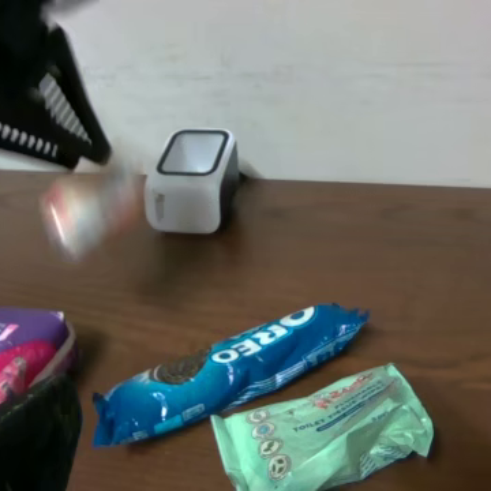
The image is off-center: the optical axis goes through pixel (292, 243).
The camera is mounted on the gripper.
Measured from the gripper fingertips, where does the blue Oreo pack sit? Use cm and the camera axes x right, y down, z forward, and give x, y, z. [-5.9, 5.4, 17.9]
Tell me the x, y, z offset in cm from the gripper's fingertips to the green packet, along camera axes x right, y down, z forward. [0.8, 7.2, 14.1]
